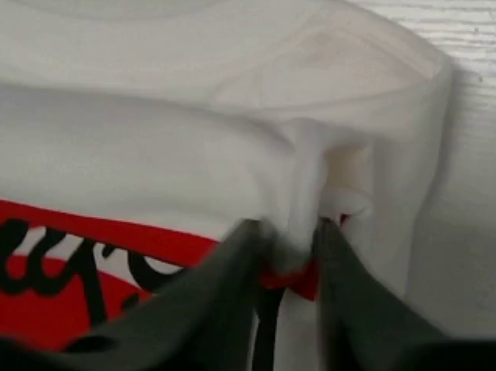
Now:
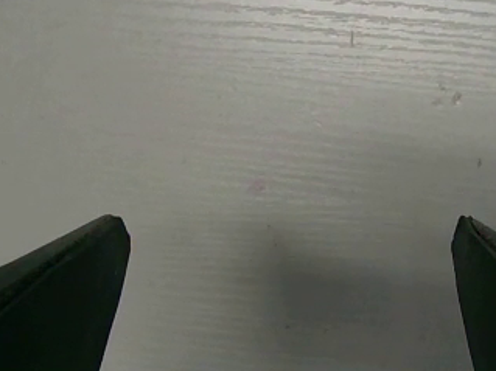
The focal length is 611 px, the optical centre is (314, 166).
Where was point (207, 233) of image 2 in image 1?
out of view
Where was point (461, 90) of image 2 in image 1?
out of view
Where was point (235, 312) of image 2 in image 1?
out of view
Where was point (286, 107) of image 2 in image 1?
out of view
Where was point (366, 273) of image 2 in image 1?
out of view
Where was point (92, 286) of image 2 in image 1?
on the gripper
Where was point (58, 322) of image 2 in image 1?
on the gripper
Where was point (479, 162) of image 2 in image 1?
out of view
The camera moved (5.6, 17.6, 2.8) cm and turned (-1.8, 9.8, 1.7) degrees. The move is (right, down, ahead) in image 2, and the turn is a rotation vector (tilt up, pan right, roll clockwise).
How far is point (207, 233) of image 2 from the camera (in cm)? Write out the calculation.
Same point in image 1: out of view, so can't triangulate
Estimated depth ≈ 22.2 cm
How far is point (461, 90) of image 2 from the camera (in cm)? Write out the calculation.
Same point in image 1: out of view, so can't triangulate
Estimated depth ≈ 20.2 cm
